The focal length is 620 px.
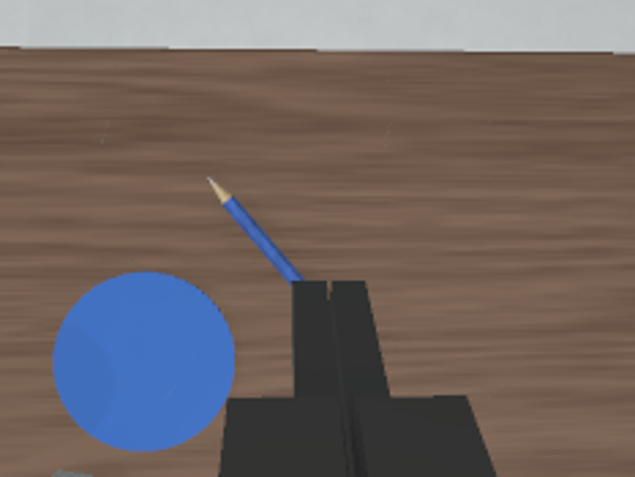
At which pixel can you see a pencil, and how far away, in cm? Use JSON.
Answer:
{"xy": [257, 235], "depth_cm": 33.1}

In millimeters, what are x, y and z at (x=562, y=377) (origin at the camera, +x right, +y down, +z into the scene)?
(137, 77, 359)

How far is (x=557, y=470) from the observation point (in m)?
0.362

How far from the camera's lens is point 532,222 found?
352mm

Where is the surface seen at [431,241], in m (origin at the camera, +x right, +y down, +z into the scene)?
(0.063, 0.001, 0.348)

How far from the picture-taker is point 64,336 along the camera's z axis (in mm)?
329

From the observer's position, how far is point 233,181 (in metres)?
0.336

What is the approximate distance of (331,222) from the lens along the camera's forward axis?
342mm

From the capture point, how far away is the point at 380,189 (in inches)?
13.51

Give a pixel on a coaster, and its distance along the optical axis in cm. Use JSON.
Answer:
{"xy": [143, 361], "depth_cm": 33.3}

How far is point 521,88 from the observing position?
347 mm

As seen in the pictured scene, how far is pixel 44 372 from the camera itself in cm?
33.3
